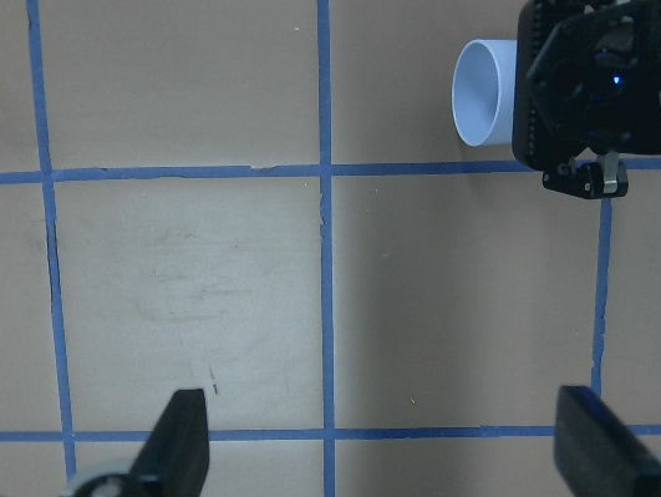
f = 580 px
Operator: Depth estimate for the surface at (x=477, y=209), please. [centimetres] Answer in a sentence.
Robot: Looking through the camera, the surface at (x=477, y=209) is about 49.8 centimetres away.
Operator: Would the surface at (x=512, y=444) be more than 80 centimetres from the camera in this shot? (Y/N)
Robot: N
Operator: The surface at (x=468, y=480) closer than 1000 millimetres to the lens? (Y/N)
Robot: Y
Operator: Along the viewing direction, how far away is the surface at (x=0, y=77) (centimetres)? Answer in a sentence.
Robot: The distance between the lens and the surface at (x=0, y=77) is 49.5 centimetres.
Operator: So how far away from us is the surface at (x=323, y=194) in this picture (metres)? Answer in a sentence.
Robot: Looking through the camera, the surface at (x=323, y=194) is about 0.500 metres away.
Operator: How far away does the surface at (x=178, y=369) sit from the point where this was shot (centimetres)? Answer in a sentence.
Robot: The surface at (x=178, y=369) lies at roughly 52.7 centimetres from the camera.
